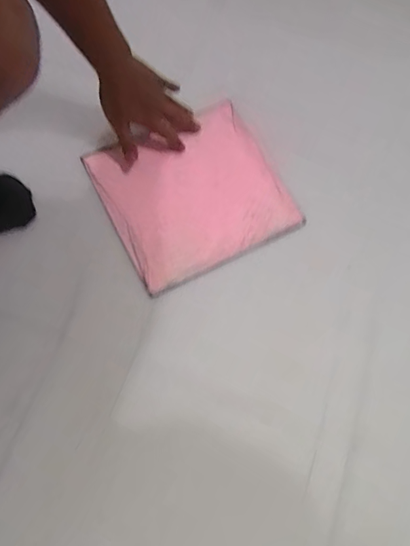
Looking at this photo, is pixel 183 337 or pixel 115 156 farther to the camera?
pixel 115 156

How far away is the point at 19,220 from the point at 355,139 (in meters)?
0.839

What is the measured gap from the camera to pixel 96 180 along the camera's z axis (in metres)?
0.609

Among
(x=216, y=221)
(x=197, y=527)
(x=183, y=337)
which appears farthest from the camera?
(x=216, y=221)

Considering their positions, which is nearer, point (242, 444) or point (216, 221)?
point (242, 444)

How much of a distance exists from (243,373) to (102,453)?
0.196 meters

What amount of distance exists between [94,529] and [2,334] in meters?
0.255

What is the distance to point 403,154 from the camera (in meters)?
1.028

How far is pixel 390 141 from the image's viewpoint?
103.3cm

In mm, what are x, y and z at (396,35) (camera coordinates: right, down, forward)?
(416, -516, 914)

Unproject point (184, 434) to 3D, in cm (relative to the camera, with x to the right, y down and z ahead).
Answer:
(-2.5, 19.5, 50.8)

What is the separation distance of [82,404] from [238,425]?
19.1 cm

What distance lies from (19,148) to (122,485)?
46.7cm

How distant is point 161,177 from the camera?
62.2cm

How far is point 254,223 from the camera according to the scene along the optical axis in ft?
2.009

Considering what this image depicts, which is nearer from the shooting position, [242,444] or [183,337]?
[242,444]

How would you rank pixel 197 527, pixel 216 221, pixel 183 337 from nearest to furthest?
pixel 197 527 → pixel 183 337 → pixel 216 221

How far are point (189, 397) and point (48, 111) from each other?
0.453 m

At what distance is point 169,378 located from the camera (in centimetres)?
53.3

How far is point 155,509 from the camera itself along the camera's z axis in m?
0.475

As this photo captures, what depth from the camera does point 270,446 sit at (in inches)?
19.70

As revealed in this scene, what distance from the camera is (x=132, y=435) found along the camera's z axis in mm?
504

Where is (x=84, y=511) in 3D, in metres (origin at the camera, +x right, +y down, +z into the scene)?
(-0.135, 0.269, 0.474)
